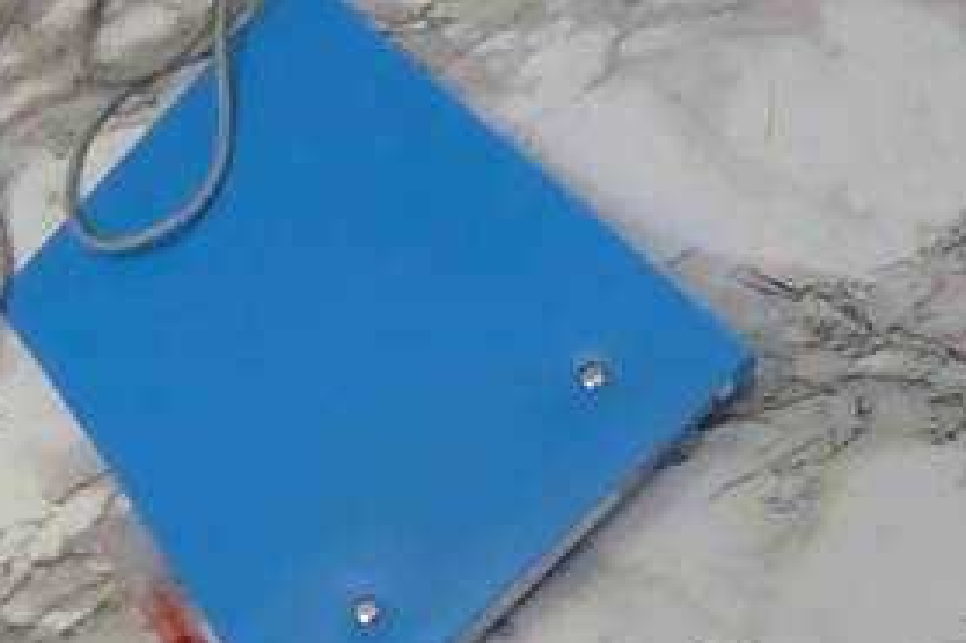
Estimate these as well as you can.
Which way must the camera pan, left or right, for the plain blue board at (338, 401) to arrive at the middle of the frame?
Left
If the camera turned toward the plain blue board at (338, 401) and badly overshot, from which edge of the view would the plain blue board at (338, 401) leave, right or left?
Right
